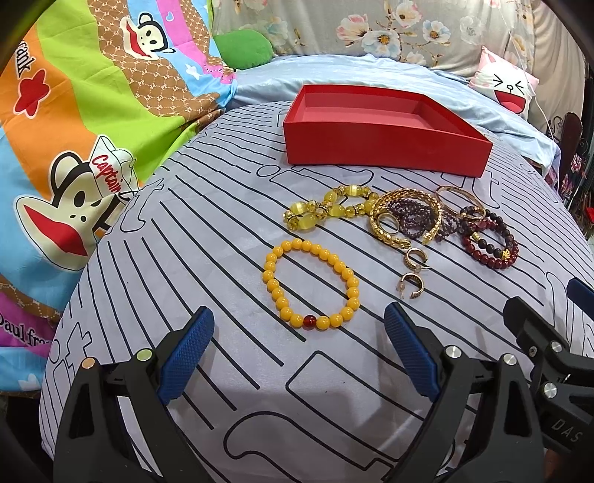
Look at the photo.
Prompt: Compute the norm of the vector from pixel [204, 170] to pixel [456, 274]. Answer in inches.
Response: ~11.0 in

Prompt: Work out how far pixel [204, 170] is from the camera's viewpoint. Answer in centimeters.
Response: 25.2 cm from the camera.

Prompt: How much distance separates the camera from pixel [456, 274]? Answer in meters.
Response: Estimated at 0.135 m.

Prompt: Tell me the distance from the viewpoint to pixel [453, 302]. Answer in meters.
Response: Somewhere near 0.121 m.

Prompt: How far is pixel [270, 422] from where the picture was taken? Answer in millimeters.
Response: It's roughly 88 mm from the lens.

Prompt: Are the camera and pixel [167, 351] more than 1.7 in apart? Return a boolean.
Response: True

